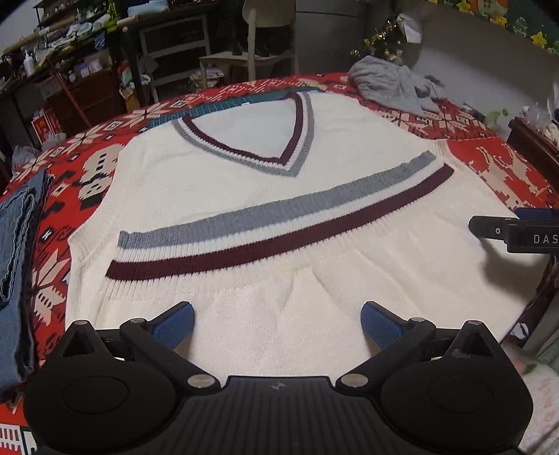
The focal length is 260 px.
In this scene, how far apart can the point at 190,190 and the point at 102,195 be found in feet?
0.402

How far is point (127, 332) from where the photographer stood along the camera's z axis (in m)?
0.081

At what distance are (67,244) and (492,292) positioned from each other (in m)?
0.388

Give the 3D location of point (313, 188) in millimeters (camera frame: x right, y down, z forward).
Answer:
(30, -49, 220)

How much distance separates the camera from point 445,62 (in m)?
0.904

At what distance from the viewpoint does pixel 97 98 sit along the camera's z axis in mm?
1121

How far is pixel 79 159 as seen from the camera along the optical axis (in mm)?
300

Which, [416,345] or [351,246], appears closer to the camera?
[416,345]

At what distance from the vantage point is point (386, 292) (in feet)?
0.520

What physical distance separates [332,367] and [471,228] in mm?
174

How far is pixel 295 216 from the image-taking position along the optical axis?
19.8cm

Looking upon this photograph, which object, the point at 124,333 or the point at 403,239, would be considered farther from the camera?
the point at 403,239

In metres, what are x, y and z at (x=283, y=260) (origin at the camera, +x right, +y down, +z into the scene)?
(0.003, 0.011, 0.173)

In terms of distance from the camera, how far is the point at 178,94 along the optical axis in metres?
1.530

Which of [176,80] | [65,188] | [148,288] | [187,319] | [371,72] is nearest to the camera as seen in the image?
[187,319]

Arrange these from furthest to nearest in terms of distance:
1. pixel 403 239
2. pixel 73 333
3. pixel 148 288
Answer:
pixel 403 239, pixel 148 288, pixel 73 333

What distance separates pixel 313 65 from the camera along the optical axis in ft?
4.480

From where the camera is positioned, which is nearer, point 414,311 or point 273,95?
point 414,311

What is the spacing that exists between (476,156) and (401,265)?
28.3cm

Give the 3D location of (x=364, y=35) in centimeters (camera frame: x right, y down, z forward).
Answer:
(56.4, -138.2, 124.2)

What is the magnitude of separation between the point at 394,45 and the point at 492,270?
1566mm

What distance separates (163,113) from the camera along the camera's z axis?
1.221 ft

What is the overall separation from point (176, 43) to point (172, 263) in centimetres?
183.6
